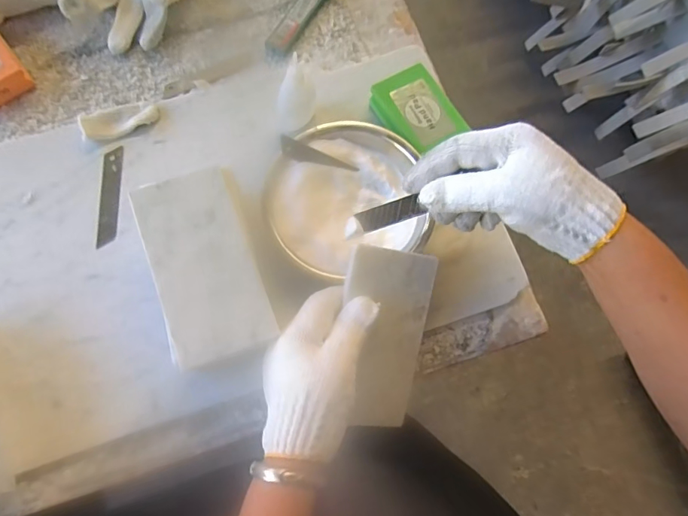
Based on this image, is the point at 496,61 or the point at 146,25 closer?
the point at 146,25

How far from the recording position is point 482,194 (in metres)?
0.331

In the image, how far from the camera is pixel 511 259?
0.453 meters

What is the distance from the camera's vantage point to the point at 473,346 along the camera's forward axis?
0.443 meters

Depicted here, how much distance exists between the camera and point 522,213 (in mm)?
323

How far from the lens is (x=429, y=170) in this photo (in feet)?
1.166

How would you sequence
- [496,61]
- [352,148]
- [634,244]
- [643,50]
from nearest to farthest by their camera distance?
[634,244]
[352,148]
[643,50]
[496,61]

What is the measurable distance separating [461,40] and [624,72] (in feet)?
1.657

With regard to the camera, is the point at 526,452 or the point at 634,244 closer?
the point at 634,244

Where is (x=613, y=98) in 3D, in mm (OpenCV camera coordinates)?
(790, -470, 1368)

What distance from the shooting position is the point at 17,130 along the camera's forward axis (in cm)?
47.5

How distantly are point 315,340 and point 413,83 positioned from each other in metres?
0.272

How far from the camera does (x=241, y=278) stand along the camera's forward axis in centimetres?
36.6

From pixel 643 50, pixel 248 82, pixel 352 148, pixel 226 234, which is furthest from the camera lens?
pixel 643 50

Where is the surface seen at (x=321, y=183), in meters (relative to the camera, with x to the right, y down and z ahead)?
(-0.020, -0.068, 0.425)

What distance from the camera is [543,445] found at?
1.281 meters

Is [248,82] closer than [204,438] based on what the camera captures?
No

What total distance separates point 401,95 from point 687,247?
1585 millimetres

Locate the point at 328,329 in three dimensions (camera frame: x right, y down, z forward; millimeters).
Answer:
(-12, 56, 364)

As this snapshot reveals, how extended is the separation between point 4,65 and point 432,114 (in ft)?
1.388

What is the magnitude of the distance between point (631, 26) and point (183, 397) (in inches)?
53.79

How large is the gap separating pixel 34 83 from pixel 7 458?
365 mm

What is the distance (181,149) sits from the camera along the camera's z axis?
466mm
